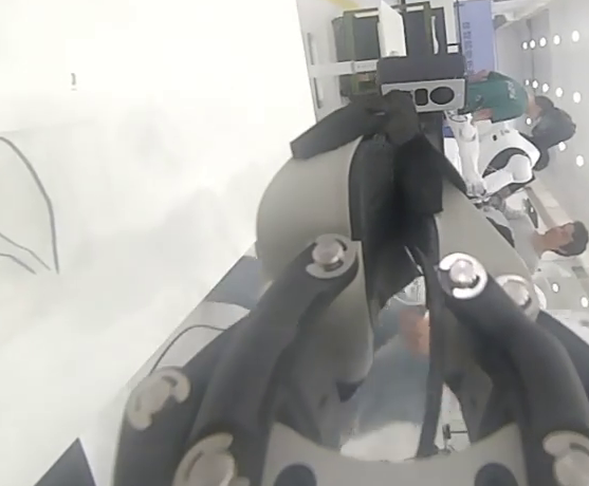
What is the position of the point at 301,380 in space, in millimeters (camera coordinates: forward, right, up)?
(86, 3, -22)

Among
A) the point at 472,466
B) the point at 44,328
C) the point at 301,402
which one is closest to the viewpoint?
the point at 472,466

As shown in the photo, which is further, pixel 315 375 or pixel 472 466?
pixel 315 375

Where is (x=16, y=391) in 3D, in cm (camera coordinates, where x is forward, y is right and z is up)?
(31.6, -14.1, -7.3)

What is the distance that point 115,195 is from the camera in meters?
0.381

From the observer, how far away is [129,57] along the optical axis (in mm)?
391

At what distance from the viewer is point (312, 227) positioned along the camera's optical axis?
0.378 feet

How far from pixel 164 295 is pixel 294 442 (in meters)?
0.374

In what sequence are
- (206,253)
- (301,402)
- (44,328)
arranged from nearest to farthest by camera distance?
(301,402)
(44,328)
(206,253)

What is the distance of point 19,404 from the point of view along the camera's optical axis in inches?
12.55

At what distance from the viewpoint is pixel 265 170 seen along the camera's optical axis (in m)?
0.629

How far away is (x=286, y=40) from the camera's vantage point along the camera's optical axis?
0.710 meters

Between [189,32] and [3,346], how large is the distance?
1.003 ft

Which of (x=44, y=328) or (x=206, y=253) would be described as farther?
(x=206, y=253)

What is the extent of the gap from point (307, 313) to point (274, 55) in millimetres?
645

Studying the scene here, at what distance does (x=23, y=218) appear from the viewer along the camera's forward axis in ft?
1.031

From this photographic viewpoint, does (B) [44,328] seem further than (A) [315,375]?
Yes

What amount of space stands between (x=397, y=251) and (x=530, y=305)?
4.6 cm

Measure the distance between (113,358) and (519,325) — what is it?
346 mm

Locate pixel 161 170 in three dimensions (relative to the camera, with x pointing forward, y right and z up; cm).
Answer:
(43.0, -10.6, 6.6)

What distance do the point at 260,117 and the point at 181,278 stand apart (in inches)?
9.89

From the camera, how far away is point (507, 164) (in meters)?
2.271

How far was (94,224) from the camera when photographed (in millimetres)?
363
